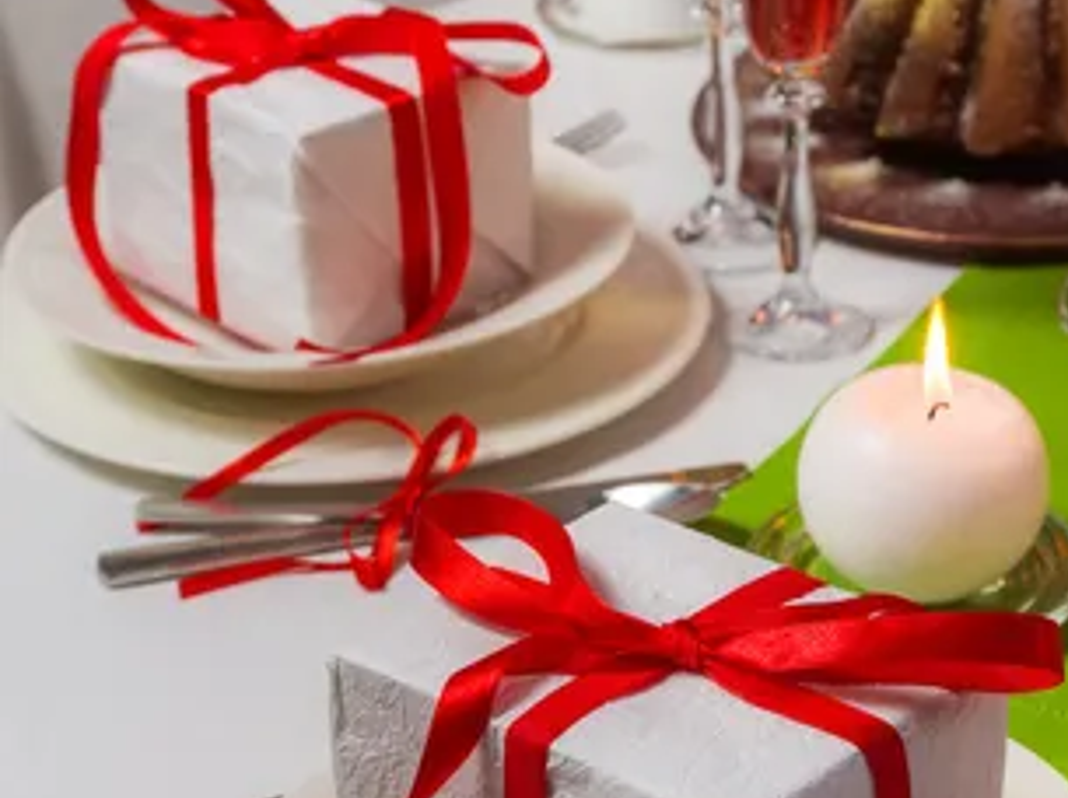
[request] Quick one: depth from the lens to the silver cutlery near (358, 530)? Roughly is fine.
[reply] 140 centimetres.
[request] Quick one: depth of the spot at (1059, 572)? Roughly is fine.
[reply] 137 centimetres.
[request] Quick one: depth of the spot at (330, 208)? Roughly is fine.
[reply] 144 centimetres.
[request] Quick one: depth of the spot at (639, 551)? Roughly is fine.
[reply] 116 centimetres.
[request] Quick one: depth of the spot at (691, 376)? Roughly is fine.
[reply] 153 centimetres.
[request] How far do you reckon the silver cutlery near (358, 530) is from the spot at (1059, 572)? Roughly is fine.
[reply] 22 centimetres.
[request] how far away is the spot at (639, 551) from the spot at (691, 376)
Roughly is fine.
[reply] 37 centimetres.
